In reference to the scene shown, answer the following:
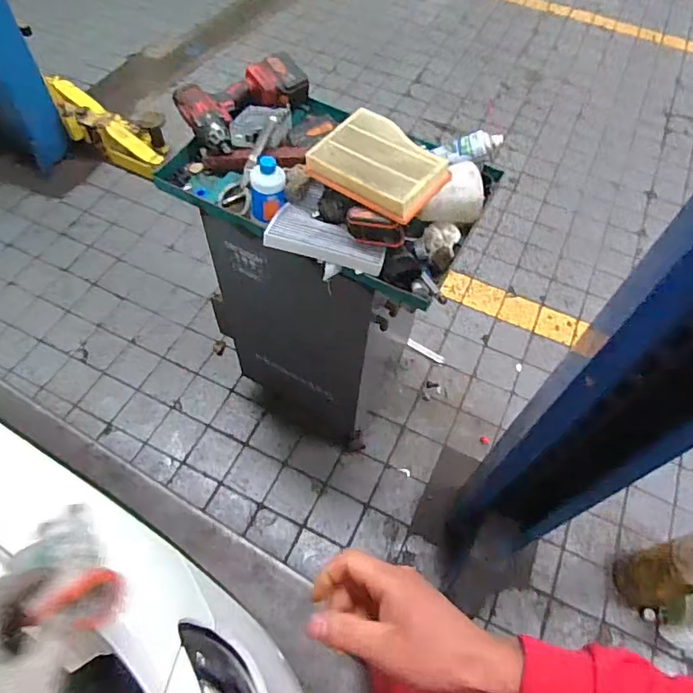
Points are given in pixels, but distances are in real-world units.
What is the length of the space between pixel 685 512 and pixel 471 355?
893 millimetres

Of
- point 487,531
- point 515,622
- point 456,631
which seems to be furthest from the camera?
point 515,622

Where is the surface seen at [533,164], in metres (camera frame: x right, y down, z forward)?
(0.953, -0.925, 2.631)

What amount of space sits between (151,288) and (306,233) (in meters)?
1.32

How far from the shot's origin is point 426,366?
195.2cm

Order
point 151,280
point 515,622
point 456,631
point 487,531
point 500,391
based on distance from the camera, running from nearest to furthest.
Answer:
point 456,631
point 487,531
point 515,622
point 500,391
point 151,280

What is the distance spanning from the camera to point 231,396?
1.84 meters

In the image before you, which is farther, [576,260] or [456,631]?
[576,260]

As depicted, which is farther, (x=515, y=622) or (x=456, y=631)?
(x=515, y=622)

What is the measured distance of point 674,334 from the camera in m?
0.80

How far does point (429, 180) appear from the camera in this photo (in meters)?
0.93

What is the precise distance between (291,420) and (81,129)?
1.73 m

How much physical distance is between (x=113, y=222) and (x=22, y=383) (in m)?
0.82

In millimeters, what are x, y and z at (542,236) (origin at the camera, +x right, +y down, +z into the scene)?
(891, -498, 2348)

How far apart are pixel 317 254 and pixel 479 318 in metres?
1.20

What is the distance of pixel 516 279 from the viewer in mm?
2198

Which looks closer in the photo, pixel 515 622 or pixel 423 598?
pixel 423 598

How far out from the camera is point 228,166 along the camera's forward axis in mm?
1165

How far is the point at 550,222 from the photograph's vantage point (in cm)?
240.9

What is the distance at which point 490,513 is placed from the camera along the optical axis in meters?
1.35

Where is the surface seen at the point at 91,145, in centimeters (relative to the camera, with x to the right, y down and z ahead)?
(-119.5, -94.1, 242.5)

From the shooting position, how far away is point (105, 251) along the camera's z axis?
7.187 ft

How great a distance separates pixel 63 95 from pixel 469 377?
7.253 ft
